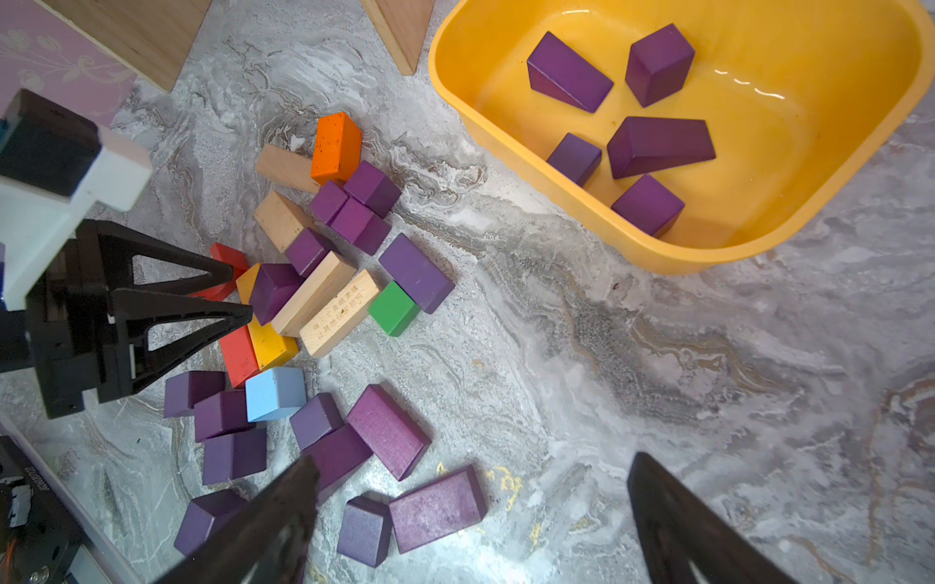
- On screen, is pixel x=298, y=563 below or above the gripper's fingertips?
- Pixel x=298, y=563 appears below the gripper's fingertips in the shot.
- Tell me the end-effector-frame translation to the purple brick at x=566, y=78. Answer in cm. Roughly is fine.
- Go 7 cm to the right, 11 cm up and 23 cm forward.
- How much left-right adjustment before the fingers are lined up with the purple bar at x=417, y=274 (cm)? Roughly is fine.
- Around 4 cm to the left.
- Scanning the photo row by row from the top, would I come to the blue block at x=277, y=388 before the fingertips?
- Yep.
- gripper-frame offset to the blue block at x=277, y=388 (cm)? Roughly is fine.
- The TCP reaches the blue block at x=277, y=388 after a tool-frame translation of 14 cm to the left, 9 cm down and 13 cm forward.
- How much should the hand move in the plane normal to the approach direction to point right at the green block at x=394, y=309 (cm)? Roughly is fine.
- To center the green block at x=394, y=309 on the tool axis, the gripper moves 6 cm to the left and 4 cm down.
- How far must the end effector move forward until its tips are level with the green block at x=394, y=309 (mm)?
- About 154 mm along the axis.
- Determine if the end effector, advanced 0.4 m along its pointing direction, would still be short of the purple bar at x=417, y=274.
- Nope.
